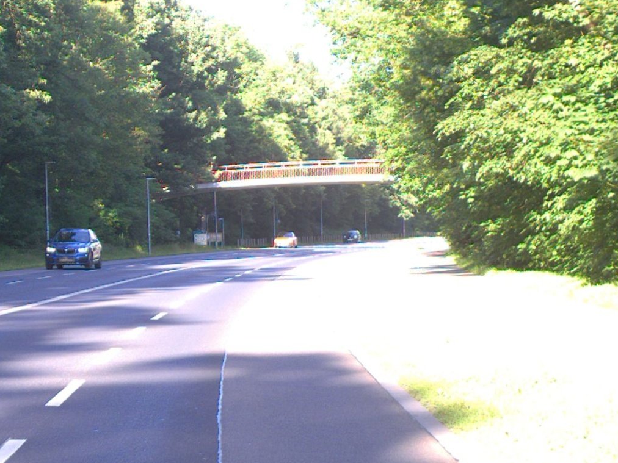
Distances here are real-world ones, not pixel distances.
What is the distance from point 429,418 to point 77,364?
719 centimetres

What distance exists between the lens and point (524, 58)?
50915mm

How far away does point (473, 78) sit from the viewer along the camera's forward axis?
52221mm

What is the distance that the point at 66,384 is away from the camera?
20.7 meters

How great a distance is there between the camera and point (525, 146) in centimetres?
5340

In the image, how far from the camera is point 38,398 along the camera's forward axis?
19.0m

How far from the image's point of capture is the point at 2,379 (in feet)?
70.4

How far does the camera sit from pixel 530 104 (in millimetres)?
47048

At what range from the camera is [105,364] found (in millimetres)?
24063

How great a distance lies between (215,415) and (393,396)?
2.94m

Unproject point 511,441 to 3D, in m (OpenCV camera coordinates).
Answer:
(1.50, 1.55, 15.53)

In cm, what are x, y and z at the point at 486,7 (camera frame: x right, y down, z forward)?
(511, -643, 6083)

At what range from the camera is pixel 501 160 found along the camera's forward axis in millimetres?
54256

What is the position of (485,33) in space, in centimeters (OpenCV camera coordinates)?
(500, -557, 5961)
